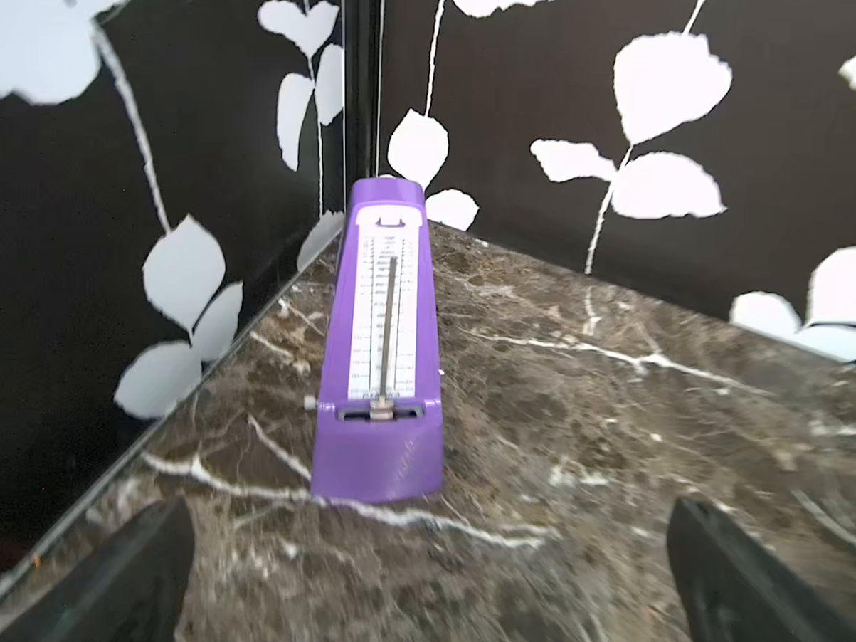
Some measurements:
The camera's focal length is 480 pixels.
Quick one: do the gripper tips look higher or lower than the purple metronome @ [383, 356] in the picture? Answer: lower
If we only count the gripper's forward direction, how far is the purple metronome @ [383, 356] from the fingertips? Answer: around 16.8 cm
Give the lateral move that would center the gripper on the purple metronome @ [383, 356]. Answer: 3.2 cm left
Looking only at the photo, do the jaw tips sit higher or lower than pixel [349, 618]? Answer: higher
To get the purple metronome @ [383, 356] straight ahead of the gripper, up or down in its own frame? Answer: down
